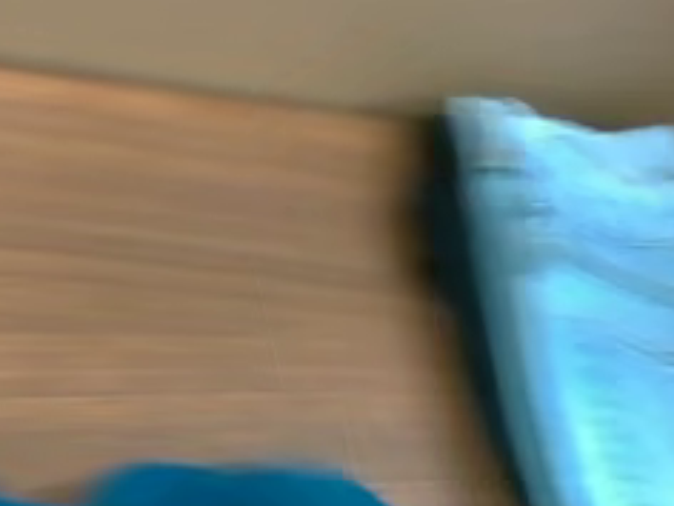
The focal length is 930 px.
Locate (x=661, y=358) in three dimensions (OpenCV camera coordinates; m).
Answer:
(0.165, 0.055, 0.488)

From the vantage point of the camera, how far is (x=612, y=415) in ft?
1.44

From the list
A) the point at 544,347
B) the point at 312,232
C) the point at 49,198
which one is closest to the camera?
the point at 49,198

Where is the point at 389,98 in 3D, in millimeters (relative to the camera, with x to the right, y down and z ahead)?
(28, -84, 533)

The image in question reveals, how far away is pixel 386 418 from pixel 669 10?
27.8 cm

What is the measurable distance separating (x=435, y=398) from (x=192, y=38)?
204mm

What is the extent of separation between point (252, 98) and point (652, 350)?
244mm

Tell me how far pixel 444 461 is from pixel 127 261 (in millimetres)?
168

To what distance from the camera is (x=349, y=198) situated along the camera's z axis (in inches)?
19.32

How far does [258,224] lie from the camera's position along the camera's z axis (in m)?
0.45

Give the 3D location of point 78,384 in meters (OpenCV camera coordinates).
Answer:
(-0.100, 0.051, 0.349)

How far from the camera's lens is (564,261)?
46.8cm

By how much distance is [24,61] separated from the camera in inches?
16.78

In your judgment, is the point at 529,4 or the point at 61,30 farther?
the point at 529,4

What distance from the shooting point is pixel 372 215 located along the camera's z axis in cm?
49.2

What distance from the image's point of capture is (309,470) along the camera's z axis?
14.86 inches

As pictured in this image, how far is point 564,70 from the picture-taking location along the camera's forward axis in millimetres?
556

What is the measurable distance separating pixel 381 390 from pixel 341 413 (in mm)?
28

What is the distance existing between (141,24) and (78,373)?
167 millimetres

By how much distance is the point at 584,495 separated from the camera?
0.39 metres

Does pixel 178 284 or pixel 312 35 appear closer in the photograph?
pixel 178 284

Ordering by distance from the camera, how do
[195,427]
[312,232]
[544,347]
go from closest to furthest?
[195,427] → [544,347] → [312,232]

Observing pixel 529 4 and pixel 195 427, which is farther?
pixel 529 4
